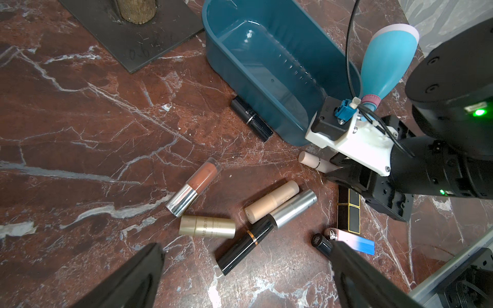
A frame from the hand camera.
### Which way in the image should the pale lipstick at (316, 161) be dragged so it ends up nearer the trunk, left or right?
left

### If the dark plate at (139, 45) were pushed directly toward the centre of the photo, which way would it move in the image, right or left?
right

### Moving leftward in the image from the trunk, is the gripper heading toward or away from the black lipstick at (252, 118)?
away from

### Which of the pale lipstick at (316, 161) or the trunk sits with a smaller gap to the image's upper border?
the trunk

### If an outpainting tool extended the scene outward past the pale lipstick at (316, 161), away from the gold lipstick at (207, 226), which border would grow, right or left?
right

